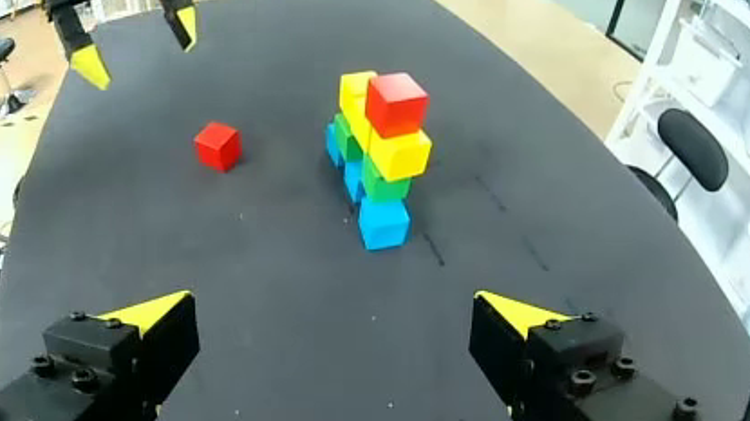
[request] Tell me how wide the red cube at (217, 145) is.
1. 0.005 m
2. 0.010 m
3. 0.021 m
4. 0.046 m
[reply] 4.
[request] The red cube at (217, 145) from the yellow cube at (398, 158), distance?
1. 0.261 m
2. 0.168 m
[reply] 2.
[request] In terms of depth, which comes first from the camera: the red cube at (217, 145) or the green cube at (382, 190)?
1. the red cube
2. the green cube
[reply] 2.
